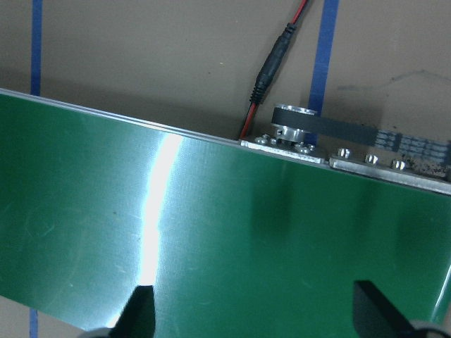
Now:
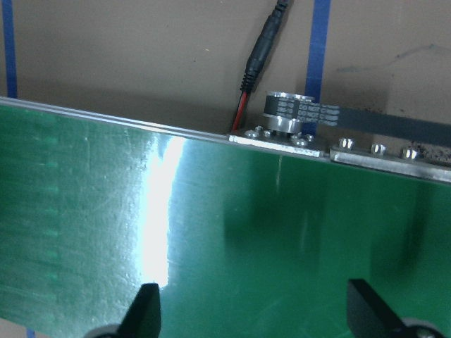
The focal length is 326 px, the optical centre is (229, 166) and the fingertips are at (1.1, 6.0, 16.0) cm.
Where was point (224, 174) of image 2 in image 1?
[234, 176]
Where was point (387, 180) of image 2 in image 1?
[379, 187]
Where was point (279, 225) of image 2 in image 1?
[280, 223]
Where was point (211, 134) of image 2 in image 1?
[224, 139]
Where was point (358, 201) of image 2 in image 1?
[352, 204]
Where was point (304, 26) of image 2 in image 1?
[310, 47]
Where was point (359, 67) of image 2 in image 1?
[358, 86]
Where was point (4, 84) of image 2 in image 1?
[28, 82]
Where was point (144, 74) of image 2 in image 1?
[162, 82]
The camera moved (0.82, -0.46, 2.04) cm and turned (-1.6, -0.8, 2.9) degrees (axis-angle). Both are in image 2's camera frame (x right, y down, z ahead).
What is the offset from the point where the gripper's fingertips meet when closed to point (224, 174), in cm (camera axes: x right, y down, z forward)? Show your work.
In image 1: (234, 176)
Lens distortion: small
Corrected for the turn = (234, 176) rotated by (1.6, 0.8, -2.9) degrees = (239, 167)
Parallax in x = 239 - 224 = 15 px
Pixels from centre = 239 - 229 = 10 px
Depth = (focal length * move right - pixels from centre * move ahead) / parallax = (326 * 0.82 - 10 * 2.04) / 15 = (267.32 - 20.4) / 15 = 246.92 / 15 = 16.5 cm
Right of the camera = (x - centre x) * depth / focal length = (224 - 229) * 16.5 / 326 = -0.3 cm
Down from the camera = (y - centre y) * depth / focal length = (174 - 166) * 16.5 / 326 = 0.4 cm
From the fingertips = (right, down, depth) - fingertips = (-0.3, 0.4, 16.5) - (1.1, 6.0, 16.0) = (-1.4, -5.6, 0.5) cm
Is that point where the fingertips would close? no
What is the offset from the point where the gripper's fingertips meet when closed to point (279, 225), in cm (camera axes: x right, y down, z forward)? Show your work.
In image 1: (280, 223)
Lens distortion: small
Corrected for the turn = (280, 223) rotated by (1.6, 0.8, -2.9) degrees = (287, 211)
Parallax in y = 211 - 225 = -14 px
Pixels from centre = 211 - 166 = 45 px
Depth = (focal length * move down - pixels from centre * move ahead) / parallax = (326 * (-0.46) - 45 * 2.04) / (-14) = (-149.96 - 91.8) / (-14) = -241.76 / (-14) = 17.3 cm
Right of the camera = (x - centre x) * depth / focal length = (279 - 229) * 17.3 / 326 = 2.7 cm
Down from the camera = (y - centre y) * depth / focal length = (225 - 166) * 17.3 / 326 = 3.1 cm
From the fingertips = (right, down, depth) - fingertips = (2.7, 3.1, 17.3) - (1.1, 6.0, 16.0) = (1.6, -2.9, 1.3) cm
Is that point where the fingertips would close? no
